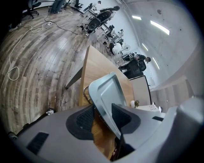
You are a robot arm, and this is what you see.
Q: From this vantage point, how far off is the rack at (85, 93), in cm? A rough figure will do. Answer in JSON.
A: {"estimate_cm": 12}
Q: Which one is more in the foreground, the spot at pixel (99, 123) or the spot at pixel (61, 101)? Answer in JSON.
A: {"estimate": "spot at pixel (99, 123)"}
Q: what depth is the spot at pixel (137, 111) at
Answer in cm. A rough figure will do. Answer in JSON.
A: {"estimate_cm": 6}
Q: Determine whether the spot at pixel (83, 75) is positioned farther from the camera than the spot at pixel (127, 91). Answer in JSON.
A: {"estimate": false}
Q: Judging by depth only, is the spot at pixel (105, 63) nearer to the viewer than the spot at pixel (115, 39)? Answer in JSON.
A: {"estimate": true}
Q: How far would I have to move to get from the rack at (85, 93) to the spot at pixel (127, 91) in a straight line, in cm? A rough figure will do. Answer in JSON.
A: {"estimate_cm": 40}
